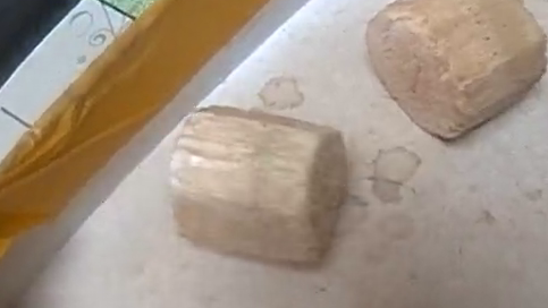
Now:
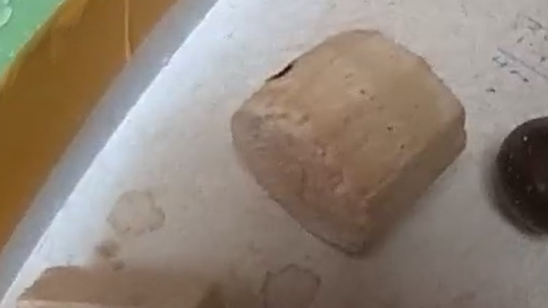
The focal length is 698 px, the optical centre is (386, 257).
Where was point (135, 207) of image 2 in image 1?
[281, 89]
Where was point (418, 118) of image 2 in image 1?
[508, 34]
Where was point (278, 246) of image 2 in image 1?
[391, 132]
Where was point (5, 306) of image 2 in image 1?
[166, 141]
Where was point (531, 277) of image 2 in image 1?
out of view
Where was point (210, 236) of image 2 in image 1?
[338, 117]
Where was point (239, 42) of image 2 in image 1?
out of view
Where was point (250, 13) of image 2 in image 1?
out of view
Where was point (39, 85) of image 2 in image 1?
out of view
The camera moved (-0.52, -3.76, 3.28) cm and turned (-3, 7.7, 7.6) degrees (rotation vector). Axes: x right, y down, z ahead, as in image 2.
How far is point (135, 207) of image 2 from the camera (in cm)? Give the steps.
Match in image 1: (281, 89)
Lens distortion: too large to triangulate
Estimated depth: about 13.9 cm
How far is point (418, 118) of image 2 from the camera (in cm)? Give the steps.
Match in image 1: (508, 34)
Lens distortion: too large to triangulate
Estimated depth: about 12.4 cm
